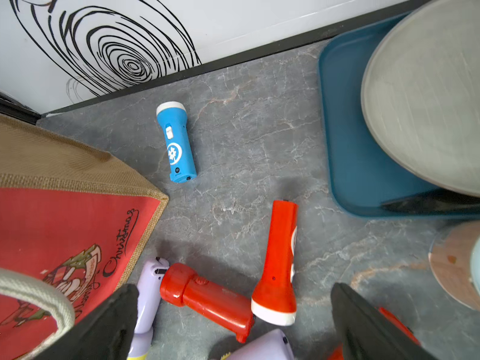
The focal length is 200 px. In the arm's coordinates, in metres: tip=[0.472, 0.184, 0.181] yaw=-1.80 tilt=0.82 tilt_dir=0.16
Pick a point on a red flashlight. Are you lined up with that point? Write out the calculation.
Red flashlight: at (279, 265)
Spot straight below the gripper: (282, 265)
Error right in the picture ≈ -0.004 m
Error up in the picture ≈ 0.000 m
Picture right, in the arm's axes = (cos(yaw), sin(yaw)) = (cos(-1.80), sin(-1.80)) = (-0.227, -0.974)
Picture up, in the arm's axes = (-sin(yaw), cos(yaw)) = (0.974, -0.227)
Move = error right × picture right + error up × picture up = -0.004 × (-0.227, -0.974) + 0.000 × (0.974, -0.227) = (0.001, 0.004) m
New position = tip + move = (0.472, 0.184) + (0.001, 0.004) = (0.473, 0.188) m
Distance to move = √(0.001² + 0.004²) = 0.004 m
Lined up (within 0.02 m)? 0.004 < 0.02, so yes
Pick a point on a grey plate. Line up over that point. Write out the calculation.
Grey plate: at (452, 94)
Spot straight below the gripper: (282, 265)
Error right in the picture ≈ 0.177 m
Error up in the picture ≈ 0.158 m
Picture right, in the arm's axes = (cos(yaw), sin(yaw)) = (cos(-1.80), sin(-1.80)) = (-0.227, -0.974)
Picture up, in the arm's axes = (-sin(yaw), cos(yaw)) = (0.974, -0.227)
Move = error right × picture right + error up × picture up = 0.177 × (-0.227, -0.974) + 0.158 × (0.974, -0.227) = (0.114, -0.208) m
New position = tip + move = (0.472, 0.184) + (0.114, -0.208) = (0.586, -0.024) m
Distance to move = √(0.114² + (-0.208)²) = 0.237 m
Already lined up (within 0.02 m)? 0.237 ≥ 0.02, so no
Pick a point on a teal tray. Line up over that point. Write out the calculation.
Teal tray: at (352, 155)
Spot straight below the gripper: (282, 265)
Error right in the picture ≈ 0.082 m
Error up in the picture ≈ 0.114 m
Picture right, in the arm's axes = (cos(yaw), sin(yaw)) = (cos(-1.80), sin(-1.80)) = (-0.227, -0.974)
Picture up, in the arm's axes = (-sin(yaw), cos(yaw)) = (0.974, -0.227)
Move = error right × picture right + error up × picture up = 0.082 × (-0.227, -0.974) + 0.114 × (0.974, -0.227) = (0.092, -0.106) m
New position = tip + move = (0.472, 0.184) + (0.092, -0.106) = (0.564, 0.078) m
Distance to move = √(0.092² + (-0.106)²) = 0.140 m
Already lined up (within 0.02 m)? 0.140 ≥ 0.02, so no
